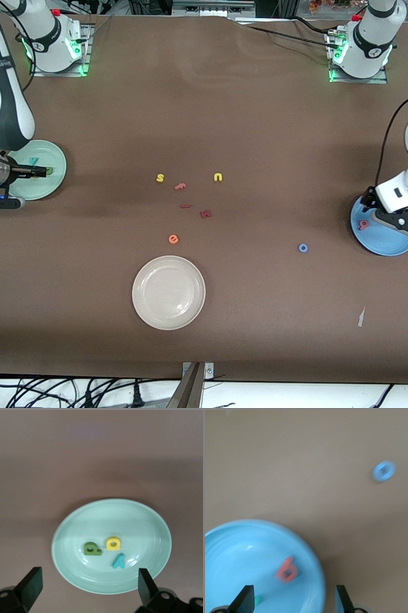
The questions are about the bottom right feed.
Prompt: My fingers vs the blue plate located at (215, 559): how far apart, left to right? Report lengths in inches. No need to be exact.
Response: 5 left

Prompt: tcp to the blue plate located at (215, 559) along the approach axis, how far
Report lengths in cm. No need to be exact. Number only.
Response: 9

